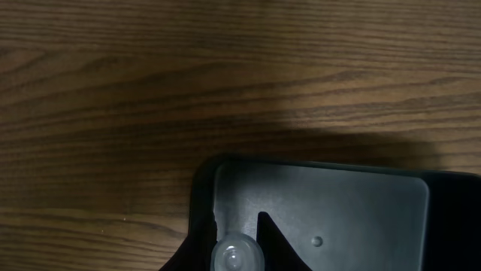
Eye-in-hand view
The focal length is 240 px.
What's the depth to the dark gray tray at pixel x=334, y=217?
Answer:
About 188 millimeters
